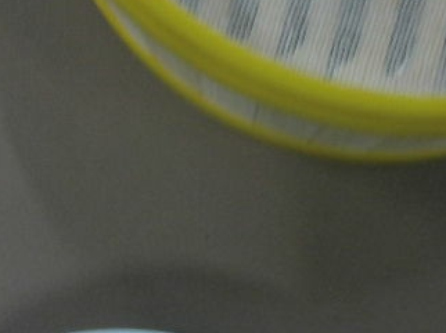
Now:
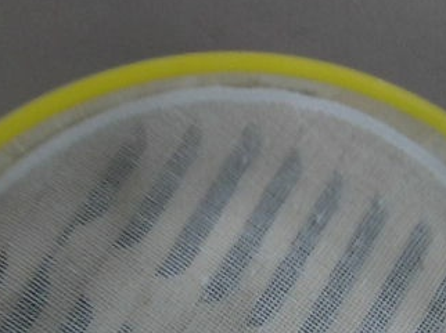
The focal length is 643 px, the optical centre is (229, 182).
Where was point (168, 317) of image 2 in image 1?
out of view
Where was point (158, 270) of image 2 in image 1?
out of view
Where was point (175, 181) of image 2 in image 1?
out of view
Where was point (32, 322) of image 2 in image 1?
out of view
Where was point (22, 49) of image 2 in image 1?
out of view
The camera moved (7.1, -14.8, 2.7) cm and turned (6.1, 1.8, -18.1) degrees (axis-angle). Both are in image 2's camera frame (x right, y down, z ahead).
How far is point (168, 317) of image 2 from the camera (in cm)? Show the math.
Match in image 1: out of view, so can't triangulate
Estimated depth ≈ 19.9 cm
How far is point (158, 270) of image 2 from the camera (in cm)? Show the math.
Match in image 1: out of view, so can't triangulate
Estimated depth ≈ 20.1 cm
